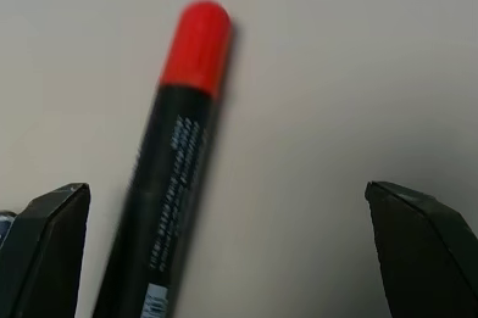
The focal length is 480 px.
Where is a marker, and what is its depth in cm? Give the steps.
Location: (156, 210)
Edge pixels: (122, 214), (181, 231)
Size in pixels = √((181 - 122)² + (231 - 214)²) = 61 px
Real size ≈ 1.7 cm
Depth = focal length × real size / size in pixels = 480 × 1.7 / 61 = 13.4 cm
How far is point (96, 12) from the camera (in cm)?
16.6
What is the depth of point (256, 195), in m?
0.138
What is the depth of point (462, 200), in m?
0.130
